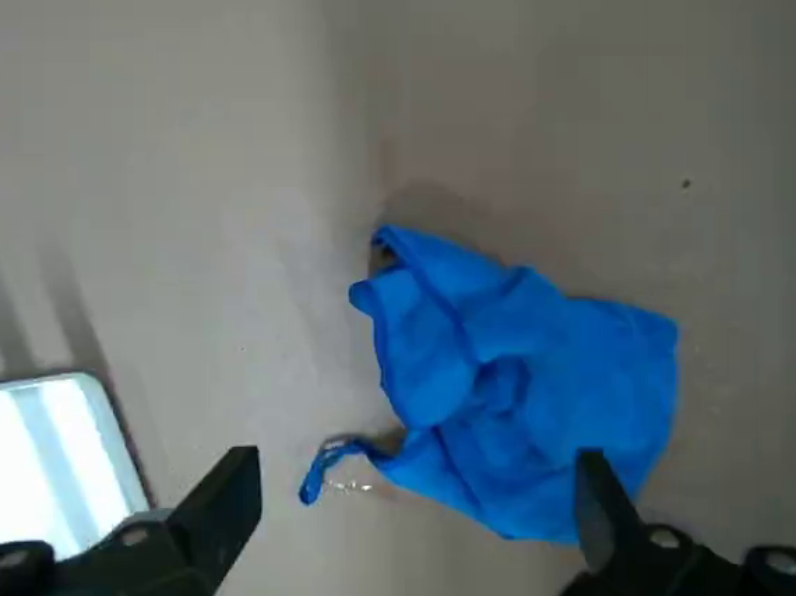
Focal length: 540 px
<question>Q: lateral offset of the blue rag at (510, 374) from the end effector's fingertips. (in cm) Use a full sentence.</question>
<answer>The TCP must translate sideways to align with the blue rag at (510, 374), by 3.4 centimeters to the right.</answer>
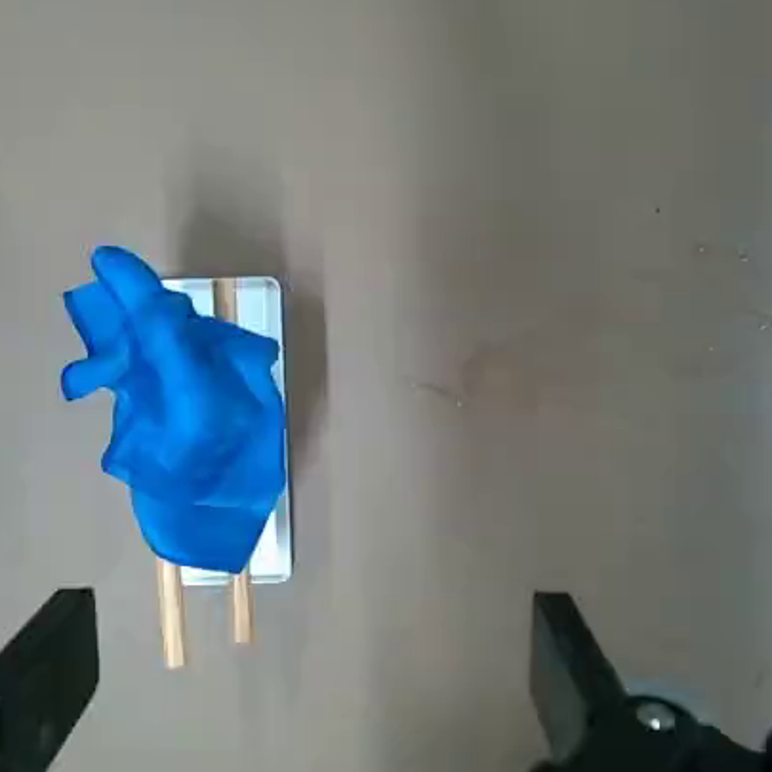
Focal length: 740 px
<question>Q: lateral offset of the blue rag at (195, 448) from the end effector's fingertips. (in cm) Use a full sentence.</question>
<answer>The TCP must translate sideways to align with the blue rag at (195, 448), by 8.5 centimeters to the left.</answer>
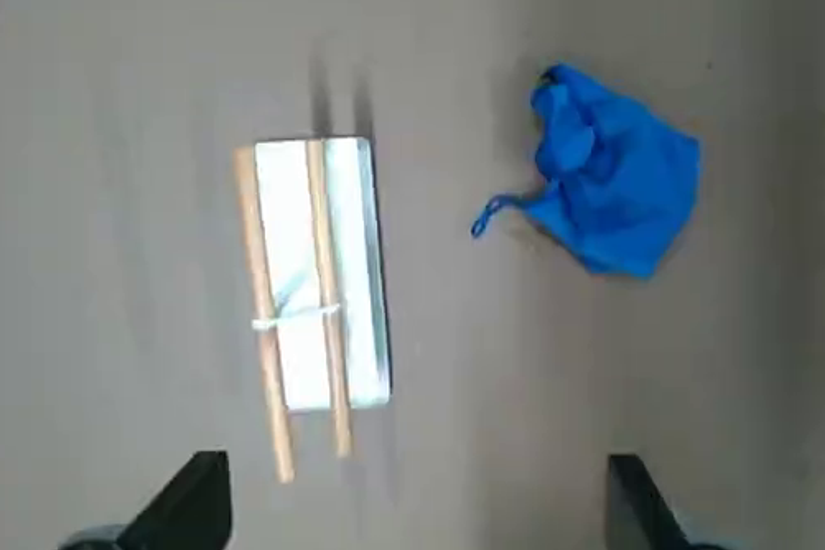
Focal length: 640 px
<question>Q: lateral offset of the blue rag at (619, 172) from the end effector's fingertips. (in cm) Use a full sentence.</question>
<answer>The TCP must translate sideways to align with the blue rag at (619, 172), by 13.6 centimeters to the right.</answer>
